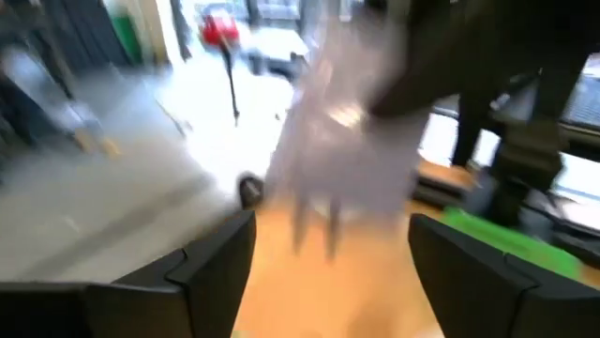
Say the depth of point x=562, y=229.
18 inches
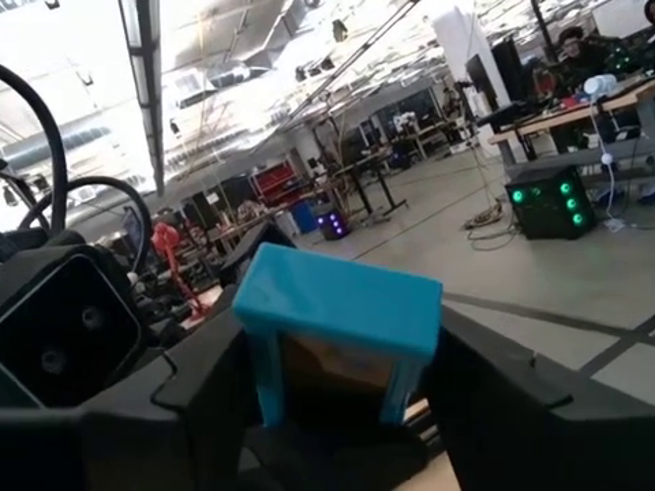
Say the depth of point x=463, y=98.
174 inches
